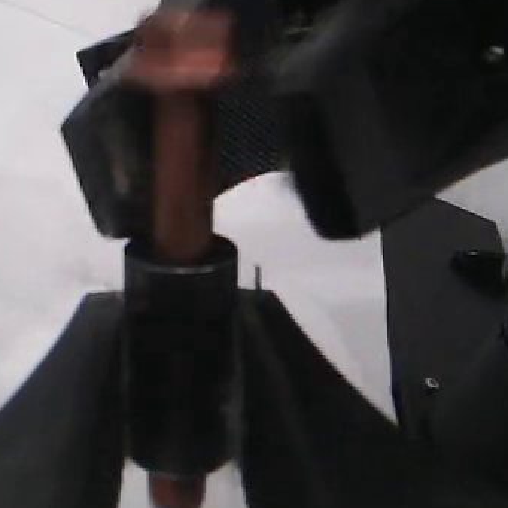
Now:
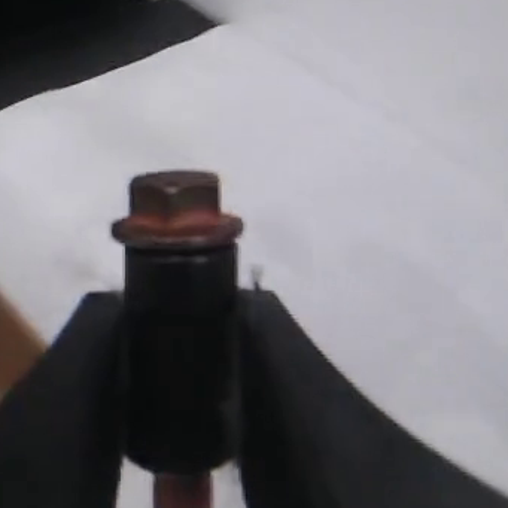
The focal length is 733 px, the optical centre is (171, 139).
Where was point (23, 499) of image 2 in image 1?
on the gripper
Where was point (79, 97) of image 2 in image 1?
out of view
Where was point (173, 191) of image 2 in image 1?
moved
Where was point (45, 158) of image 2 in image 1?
out of view
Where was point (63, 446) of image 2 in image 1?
on the gripper
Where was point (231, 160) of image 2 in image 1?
out of view
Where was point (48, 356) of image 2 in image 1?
on the gripper
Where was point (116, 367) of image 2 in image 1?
on the gripper
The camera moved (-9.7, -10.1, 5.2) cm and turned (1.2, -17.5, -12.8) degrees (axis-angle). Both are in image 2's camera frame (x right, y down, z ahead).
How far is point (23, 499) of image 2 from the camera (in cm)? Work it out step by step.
In image 1: it moves with the camera, so can't triangulate
Depth ≈ 6.5 cm
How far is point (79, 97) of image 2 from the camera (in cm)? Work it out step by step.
In image 1: out of view, so can't triangulate
Depth ≈ 57.4 cm
